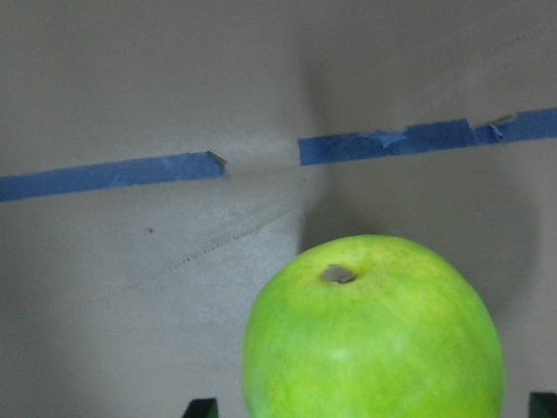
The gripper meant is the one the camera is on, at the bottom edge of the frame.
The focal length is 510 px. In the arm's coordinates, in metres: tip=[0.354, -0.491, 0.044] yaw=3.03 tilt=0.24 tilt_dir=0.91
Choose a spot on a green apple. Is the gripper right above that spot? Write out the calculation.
Green apple: pixel (372, 362)
Where the gripper would land: (370, 406)
Error right in the image ~ 0.001 m
Error up in the image ~ 0.026 m
Image right, in the arm's axes = (cos(yaw), sin(yaw)) = (cos(3.03), sin(3.03)) = (-0.994, 0.111)
Image up, in the arm's axes = (-sin(yaw), cos(yaw)) = (-0.111, -0.994)
Move = error right * image right + error up * image up = 0.001 * (-0.994, 0.111) + 0.026 * (-0.111, -0.994) = (-0.004, -0.026) m
Target = tip + move = (0.354, -0.491) + (-0.004, -0.026) = (0.350, -0.517) m
Distance to move = sqrt((-0.004)**2 + (-0.026)**2) = 0.026 m
Lined up (within 0.02 m)? 0.026 >= 0.02, so no
